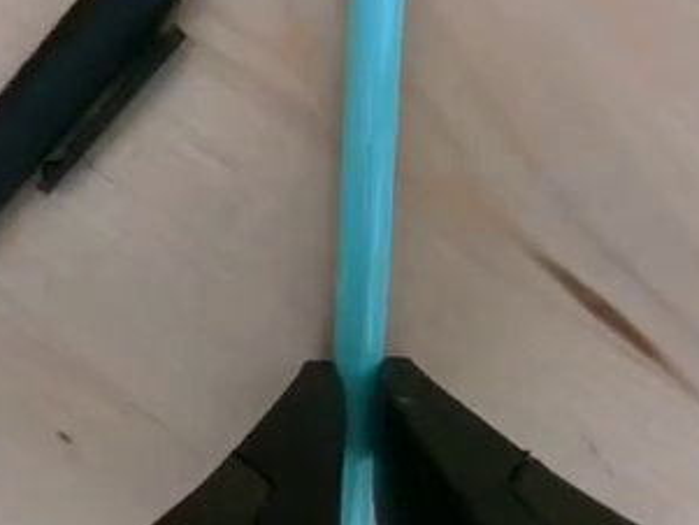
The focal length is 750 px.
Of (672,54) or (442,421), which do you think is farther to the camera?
(672,54)

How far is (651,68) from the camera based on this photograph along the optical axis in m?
0.107

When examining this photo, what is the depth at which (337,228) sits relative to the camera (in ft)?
0.361

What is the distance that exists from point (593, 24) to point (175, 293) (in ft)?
0.232

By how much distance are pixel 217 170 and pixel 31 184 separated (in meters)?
0.028

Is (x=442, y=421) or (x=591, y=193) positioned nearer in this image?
(x=442, y=421)

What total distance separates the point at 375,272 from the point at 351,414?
2.0 centimetres

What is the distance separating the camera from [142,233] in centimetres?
11.0

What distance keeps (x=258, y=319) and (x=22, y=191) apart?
4.0 cm

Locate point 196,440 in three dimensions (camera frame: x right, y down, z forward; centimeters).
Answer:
(-2.4, 2.8, 11.5)

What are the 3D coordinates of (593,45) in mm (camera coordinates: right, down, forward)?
(33, -30, 107)

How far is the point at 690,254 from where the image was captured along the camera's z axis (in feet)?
0.365

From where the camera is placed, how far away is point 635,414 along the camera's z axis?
0.115 m

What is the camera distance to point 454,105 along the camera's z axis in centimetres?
10.8

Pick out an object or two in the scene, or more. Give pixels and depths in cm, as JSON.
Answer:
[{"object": "teal pencil", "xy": [365, 114], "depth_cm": 10.5}]

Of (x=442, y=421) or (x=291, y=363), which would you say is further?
(x=291, y=363)

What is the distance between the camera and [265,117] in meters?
0.108

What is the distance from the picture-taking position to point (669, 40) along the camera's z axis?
0.350 ft
